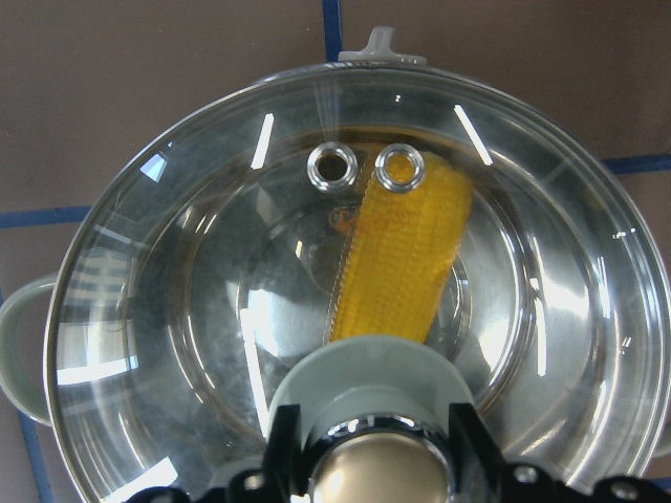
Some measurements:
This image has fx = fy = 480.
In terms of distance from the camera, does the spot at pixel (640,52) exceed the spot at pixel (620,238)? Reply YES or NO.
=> YES.
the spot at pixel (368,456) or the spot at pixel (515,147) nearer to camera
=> The spot at pixel (368,456).
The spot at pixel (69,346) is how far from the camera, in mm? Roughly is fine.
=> 187 mm.
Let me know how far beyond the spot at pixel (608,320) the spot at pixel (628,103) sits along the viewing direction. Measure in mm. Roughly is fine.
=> 95 mm.
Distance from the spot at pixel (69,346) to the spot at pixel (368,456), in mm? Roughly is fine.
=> 127 mm.
